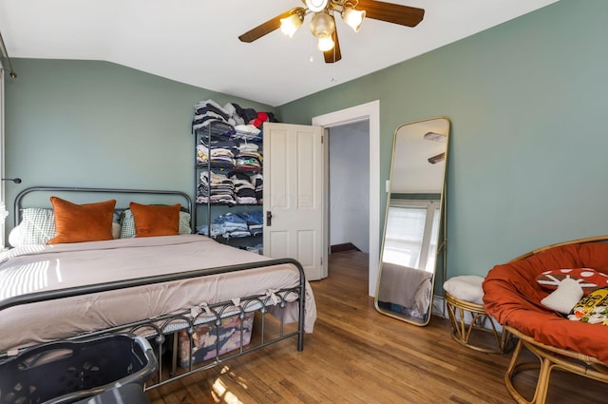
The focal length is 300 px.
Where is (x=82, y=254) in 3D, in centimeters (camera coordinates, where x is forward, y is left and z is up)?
(235, 172, -40)

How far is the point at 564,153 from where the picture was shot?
2.17 m

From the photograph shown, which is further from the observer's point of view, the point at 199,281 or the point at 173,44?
the point at 173,44

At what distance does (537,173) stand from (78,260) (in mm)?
3399

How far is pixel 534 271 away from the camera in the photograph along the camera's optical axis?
205 cm

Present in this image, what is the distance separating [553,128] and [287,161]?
8.56ft

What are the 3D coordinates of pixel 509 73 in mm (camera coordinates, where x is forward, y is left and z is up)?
(2438, -1654, 1031)

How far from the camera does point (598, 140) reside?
6.68 feet

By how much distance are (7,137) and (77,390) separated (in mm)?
2763

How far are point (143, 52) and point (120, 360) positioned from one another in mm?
2879

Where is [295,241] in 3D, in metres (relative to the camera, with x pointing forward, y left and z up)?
(3.88, 0.10, -0.51)

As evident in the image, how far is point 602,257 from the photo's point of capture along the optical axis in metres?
1.89

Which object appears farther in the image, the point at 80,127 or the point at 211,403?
the point at 80,127

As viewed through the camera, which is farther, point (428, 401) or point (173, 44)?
point (173, 44)

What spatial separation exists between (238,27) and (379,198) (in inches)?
84.5

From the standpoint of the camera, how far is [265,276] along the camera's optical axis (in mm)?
1990

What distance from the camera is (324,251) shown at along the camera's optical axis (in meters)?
4.16

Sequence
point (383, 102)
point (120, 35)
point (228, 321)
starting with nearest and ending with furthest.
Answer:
point (228, 321) < point (120, 35) < point (383, 102)

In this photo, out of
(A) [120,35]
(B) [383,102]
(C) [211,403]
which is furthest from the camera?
(B) [383,102]

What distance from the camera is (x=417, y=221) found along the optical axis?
2.92 m

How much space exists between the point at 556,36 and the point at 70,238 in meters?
4.19

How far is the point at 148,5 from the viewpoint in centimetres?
224

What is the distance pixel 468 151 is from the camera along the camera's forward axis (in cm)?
270
